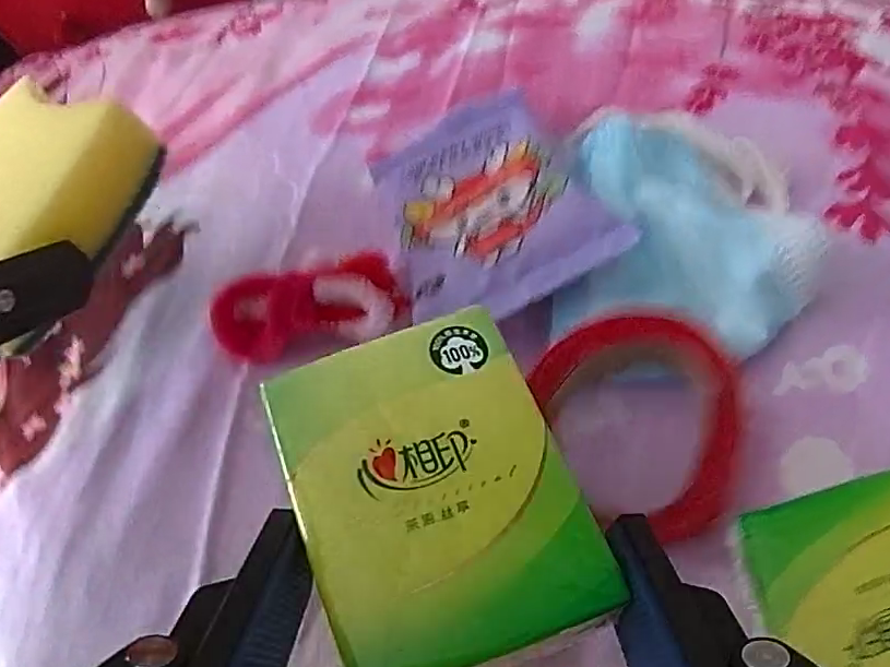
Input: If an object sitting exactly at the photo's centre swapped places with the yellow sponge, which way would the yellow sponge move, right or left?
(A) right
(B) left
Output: (A)
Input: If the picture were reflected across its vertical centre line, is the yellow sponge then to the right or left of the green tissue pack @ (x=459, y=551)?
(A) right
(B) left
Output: (A)
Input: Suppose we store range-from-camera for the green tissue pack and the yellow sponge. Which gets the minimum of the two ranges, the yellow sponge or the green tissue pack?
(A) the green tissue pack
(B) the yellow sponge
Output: (A)
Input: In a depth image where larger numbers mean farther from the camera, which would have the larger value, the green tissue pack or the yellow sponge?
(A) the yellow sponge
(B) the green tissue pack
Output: (A)
